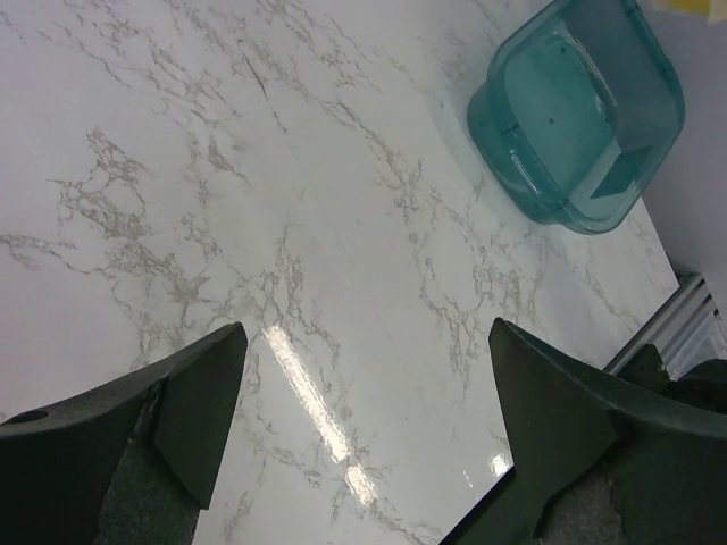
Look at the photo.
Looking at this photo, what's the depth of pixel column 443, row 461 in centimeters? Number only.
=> 46.0
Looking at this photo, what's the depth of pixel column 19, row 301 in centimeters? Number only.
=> 31.4
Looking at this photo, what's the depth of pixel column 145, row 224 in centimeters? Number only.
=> 36.0
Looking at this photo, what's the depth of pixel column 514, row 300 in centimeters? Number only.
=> 53.8
